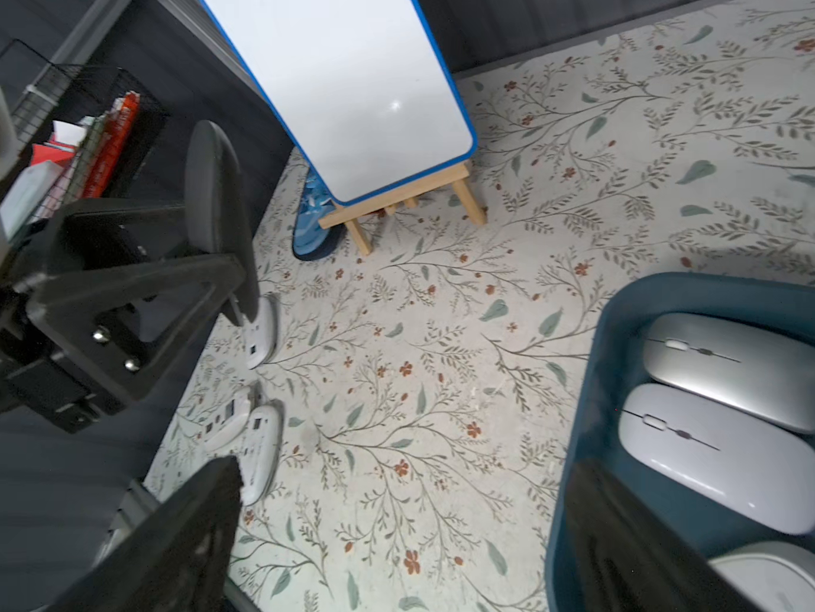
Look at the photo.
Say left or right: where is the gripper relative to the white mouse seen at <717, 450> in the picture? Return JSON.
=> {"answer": "left"}
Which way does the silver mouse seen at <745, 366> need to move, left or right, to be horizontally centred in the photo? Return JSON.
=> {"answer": "left"}
